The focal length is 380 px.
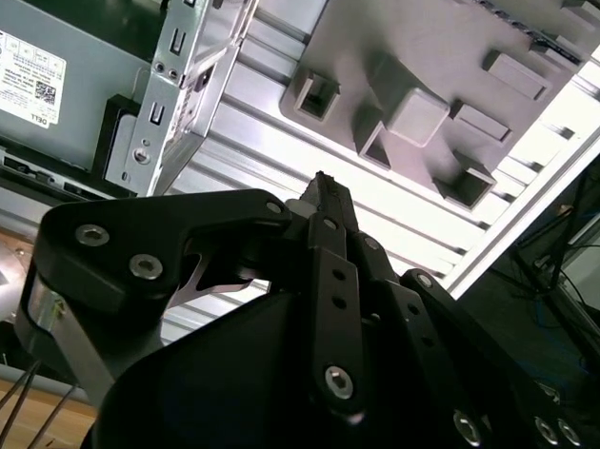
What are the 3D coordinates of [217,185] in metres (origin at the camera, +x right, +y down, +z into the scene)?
(-0.088, -0.041, 0.403)

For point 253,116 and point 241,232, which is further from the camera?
point 253,116

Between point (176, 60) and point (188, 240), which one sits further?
point (176, 60)

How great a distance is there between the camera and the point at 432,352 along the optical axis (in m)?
0.081

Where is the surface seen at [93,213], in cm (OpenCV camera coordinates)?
(-4.4, -0.2, 8.1)

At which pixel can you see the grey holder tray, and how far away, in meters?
(425,52), 0.319 meters

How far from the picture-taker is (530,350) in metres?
1.679

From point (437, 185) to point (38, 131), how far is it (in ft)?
1.074

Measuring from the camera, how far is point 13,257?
0.444 m

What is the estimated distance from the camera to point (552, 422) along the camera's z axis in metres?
0.080

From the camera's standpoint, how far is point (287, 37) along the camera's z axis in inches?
12.72

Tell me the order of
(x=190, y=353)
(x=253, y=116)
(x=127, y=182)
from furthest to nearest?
(x=253, y=116), (x=127, y=182), (x=190, y=353)

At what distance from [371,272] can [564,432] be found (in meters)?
0.055

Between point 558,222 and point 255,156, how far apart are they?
1.311m

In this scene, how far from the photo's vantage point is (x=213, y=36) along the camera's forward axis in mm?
204

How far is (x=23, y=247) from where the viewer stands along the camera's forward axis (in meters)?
0.441

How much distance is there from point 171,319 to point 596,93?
0.533 meters

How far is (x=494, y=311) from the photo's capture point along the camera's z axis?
154.8 cm
